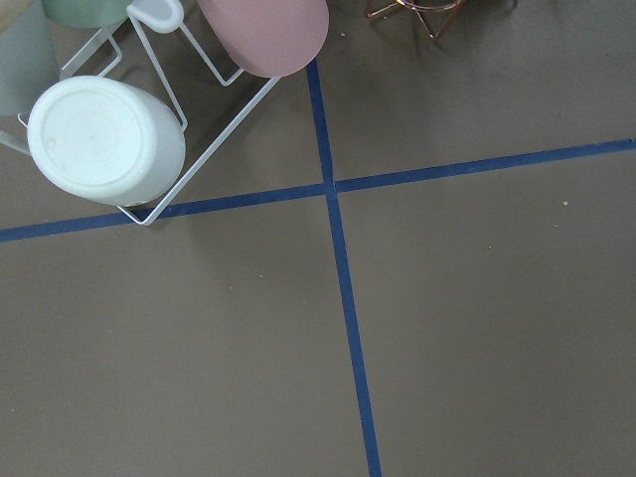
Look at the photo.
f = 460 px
estimated depth of pixel (x=581, y=141): 396 millimeters.
measured depth of pixel (x=466, y=218): 387 millimeters.
distance camera to pixel (x=398, y=354): 379 millimeters.
pixel (x=319, y=65) distance to camera: 386 millimeters.
measured depth of pixel (x=294, y=178): 381 millimeters.
